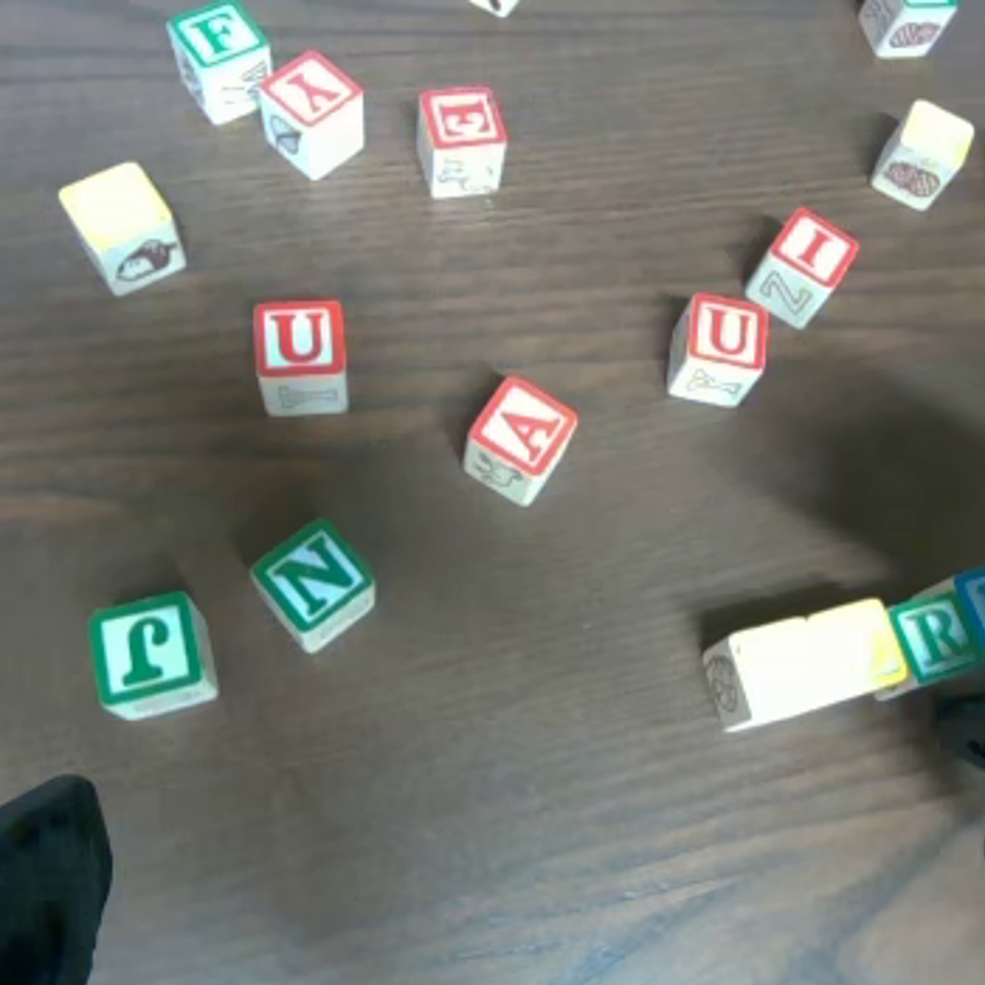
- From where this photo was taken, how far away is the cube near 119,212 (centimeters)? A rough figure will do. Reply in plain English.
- Along the camera's viewing axis, the cube near 119,212 is 32 centimeters out.
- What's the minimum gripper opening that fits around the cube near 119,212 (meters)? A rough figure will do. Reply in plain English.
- A gripper closing on the cube near 119,212 needs an opening of about 0.03 meters.
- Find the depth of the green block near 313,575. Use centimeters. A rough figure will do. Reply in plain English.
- The depth of the green block near 313,575 is 29 centimeters.
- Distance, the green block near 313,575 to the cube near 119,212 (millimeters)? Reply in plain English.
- A string stretched from the green block near 313,575 to the cube near 119,212 would measure 153 millimeters.
